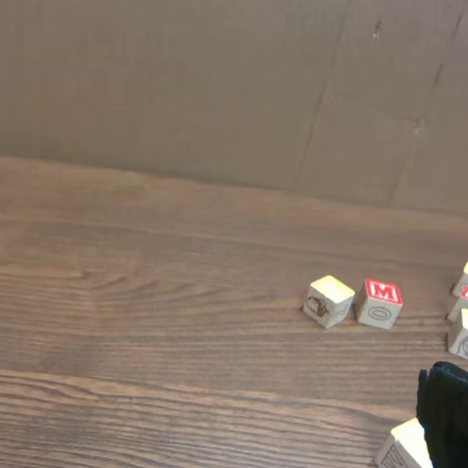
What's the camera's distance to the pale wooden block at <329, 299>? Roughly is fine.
36 centimetres
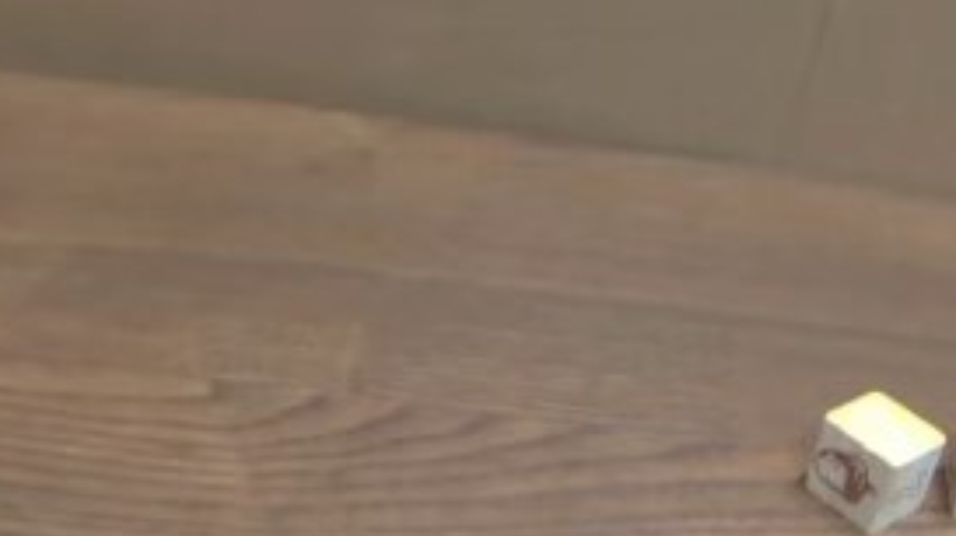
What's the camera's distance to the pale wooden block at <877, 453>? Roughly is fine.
36 centimetres
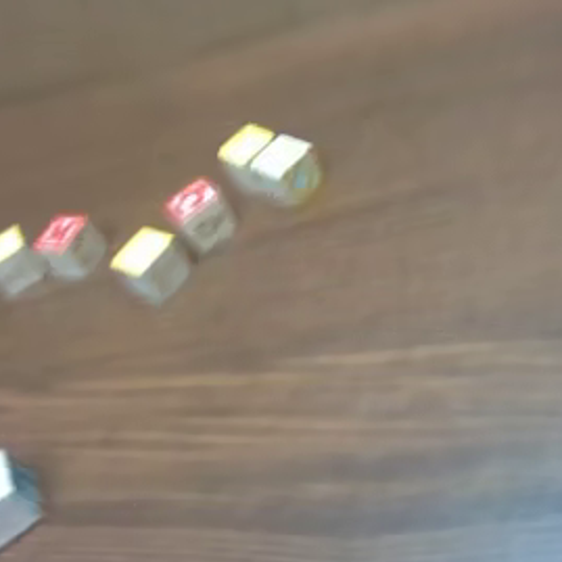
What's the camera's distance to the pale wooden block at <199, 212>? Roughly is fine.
42 centimetres
